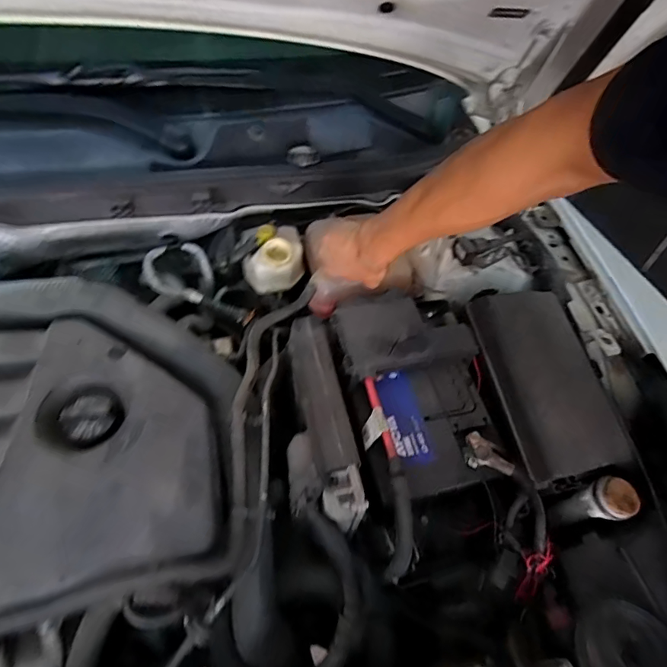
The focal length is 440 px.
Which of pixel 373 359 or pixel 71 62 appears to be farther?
pixel 71 62

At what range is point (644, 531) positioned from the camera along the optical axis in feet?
1.648

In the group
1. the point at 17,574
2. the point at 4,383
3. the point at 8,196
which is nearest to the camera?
the point at 17,574

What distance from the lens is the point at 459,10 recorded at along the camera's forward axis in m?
0.532

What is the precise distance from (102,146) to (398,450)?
569mm

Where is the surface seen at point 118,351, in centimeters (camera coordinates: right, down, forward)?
(-25.2, 2.1, 51.7)

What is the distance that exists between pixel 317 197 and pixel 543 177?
42.7 cm

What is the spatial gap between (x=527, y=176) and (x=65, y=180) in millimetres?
573

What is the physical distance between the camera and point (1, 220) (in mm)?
591

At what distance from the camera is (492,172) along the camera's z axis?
34.1 cm

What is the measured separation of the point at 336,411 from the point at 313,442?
0.143 ft

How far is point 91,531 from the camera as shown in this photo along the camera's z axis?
0.418m

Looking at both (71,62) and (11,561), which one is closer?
(11,561)

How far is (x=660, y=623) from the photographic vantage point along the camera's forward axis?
0.455 meters

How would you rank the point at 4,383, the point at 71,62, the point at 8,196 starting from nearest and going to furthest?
1. the point at 4,383
2. the point at 8,196
3. the point at 71,62

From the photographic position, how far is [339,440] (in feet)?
1.585

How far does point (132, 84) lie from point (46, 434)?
507mm

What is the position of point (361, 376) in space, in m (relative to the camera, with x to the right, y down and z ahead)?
(0.034, 0.052, 0.537)

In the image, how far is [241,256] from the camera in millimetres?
663

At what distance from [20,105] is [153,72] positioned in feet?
0.611

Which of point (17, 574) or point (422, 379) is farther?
point (422, 379)

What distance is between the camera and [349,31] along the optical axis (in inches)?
21.47

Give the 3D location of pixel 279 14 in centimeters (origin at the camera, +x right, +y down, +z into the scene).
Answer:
(-6.1, -36.0, 49.9)
